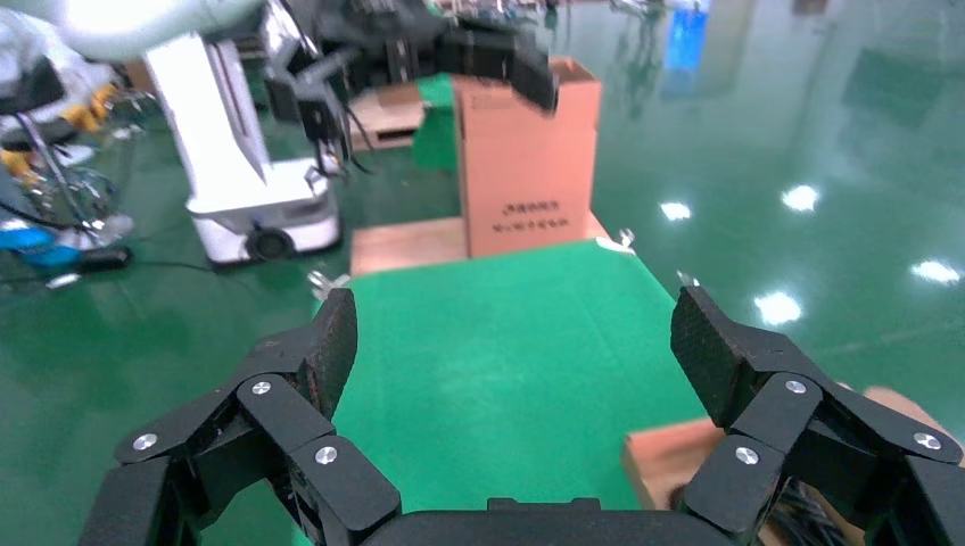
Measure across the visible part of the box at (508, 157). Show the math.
True size ≈ 37.9 cm
Edge pixels: (459, 162), (595, 151)
Size in pixels = √((595 − 459)² + (162 − 151)²) = 136 px
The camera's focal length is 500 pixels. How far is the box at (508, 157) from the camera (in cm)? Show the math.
Distance = focal length × true size / size in pixels = 500 × 37.9 / 136 = 139.3 cm
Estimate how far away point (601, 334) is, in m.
0.773
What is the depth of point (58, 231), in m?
2.094
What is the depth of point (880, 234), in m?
1.939
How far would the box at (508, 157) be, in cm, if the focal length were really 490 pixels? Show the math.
Distance = focal length × true size / size in pixels = 490 × 37.9 / 136 = 136.6 cm
